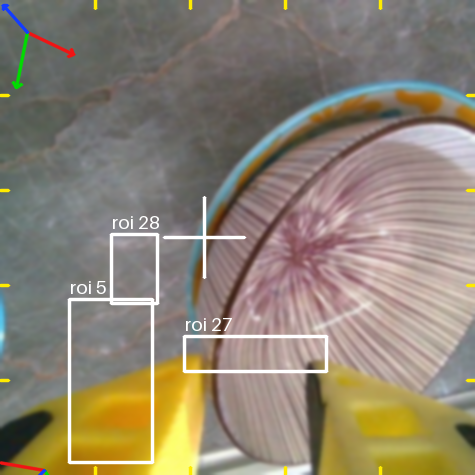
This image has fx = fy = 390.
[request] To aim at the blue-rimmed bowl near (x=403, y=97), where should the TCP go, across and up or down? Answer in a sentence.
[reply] Go 39 millimeters right and 61 millimeters up.
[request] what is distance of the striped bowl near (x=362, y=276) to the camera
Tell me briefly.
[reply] Roughly 153 millimeters.
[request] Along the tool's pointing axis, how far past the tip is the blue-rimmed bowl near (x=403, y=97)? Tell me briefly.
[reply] 41 millimeters in the pointing direction.
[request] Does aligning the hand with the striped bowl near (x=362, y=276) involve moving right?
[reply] yes
